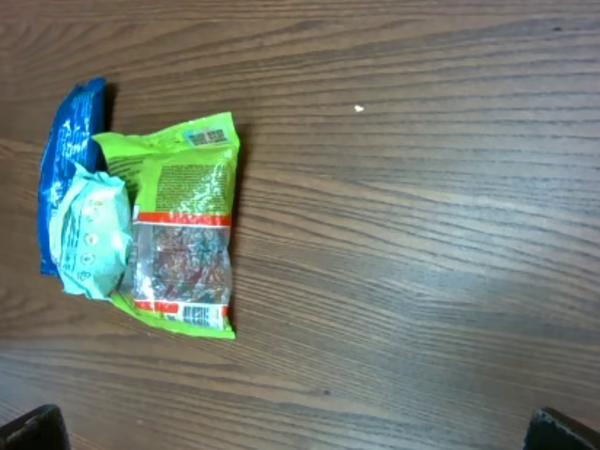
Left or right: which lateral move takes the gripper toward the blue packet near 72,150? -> left
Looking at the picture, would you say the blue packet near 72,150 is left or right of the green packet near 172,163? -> left
